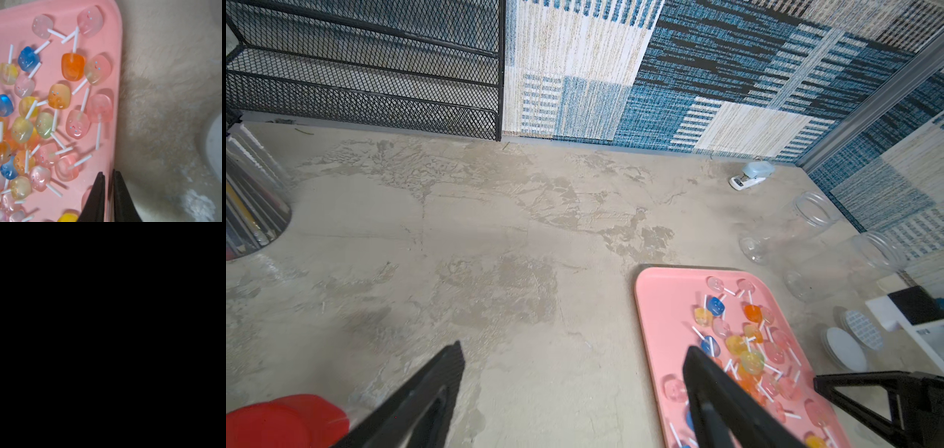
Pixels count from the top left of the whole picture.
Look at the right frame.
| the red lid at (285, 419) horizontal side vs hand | left |
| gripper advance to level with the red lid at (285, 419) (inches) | 0.4 |
